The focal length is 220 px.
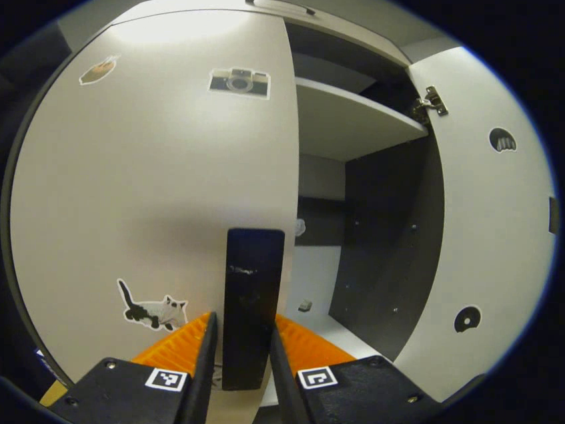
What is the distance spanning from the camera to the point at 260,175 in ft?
0.438

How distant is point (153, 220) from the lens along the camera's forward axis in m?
0.111

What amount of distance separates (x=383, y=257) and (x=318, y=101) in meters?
0.304

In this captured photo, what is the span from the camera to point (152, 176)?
4.41 inches

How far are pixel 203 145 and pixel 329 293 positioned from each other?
0.495 m

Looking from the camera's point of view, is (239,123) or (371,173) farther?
(371,173)

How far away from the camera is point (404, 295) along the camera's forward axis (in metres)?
0.280

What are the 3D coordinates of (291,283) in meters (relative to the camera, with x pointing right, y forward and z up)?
(0.025, 0.464, -0.183)

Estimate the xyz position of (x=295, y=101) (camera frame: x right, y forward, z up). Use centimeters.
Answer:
(1.5, 14.5, 9.7)

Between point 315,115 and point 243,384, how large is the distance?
0.335m

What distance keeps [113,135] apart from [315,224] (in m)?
0.426

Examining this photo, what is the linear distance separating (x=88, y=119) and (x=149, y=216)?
4.16 inches

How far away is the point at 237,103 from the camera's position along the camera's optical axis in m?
0.131

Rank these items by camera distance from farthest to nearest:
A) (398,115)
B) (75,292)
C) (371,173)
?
(371,173) > (398,115) > (75,292)

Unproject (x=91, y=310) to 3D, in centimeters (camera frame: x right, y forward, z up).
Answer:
(-13.5, 9.1, -8.1)

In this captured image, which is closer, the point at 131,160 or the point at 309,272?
the point at 131,160

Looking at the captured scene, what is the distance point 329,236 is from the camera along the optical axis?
1.596 feet

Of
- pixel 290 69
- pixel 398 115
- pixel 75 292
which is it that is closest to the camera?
pixel 75 292

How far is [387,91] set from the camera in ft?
1.003

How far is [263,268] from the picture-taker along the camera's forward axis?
0.099 m

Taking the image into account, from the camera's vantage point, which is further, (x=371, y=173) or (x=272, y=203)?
(x=371, y=173)

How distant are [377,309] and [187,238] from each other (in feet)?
1.232

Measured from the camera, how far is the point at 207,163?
12.3 cm
